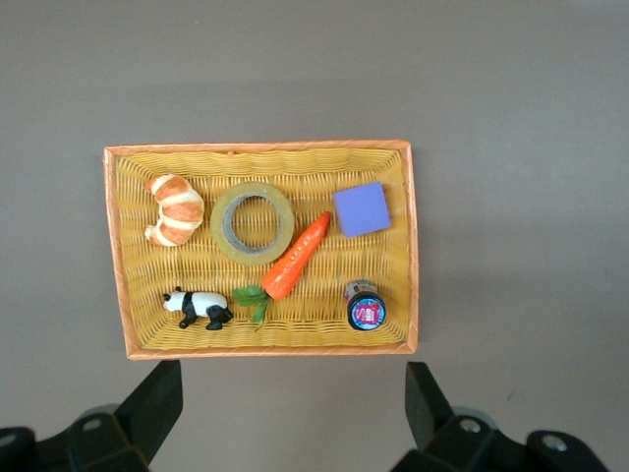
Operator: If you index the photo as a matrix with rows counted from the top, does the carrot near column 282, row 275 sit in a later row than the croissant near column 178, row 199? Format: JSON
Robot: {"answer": "yes"}
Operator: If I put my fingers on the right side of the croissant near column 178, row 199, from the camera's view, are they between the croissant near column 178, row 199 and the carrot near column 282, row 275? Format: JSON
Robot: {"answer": "yes"}
